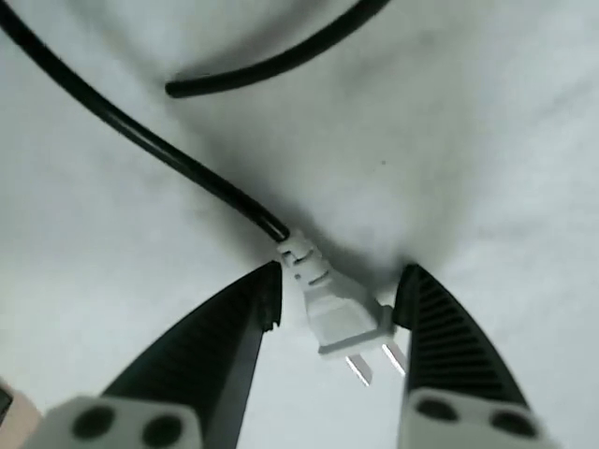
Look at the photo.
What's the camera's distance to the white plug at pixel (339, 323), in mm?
112 millimeters

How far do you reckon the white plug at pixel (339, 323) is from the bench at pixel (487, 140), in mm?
57 millimeters

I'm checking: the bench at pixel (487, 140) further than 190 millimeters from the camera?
No

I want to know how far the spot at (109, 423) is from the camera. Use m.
0.070 meters

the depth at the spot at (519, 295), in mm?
118 millimeters

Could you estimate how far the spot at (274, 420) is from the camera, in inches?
5.8 inches

